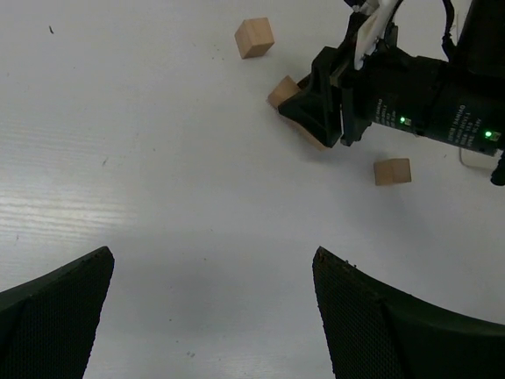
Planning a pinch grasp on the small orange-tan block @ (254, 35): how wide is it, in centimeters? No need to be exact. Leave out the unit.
4
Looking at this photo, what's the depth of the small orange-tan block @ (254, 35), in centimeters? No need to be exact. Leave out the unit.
37
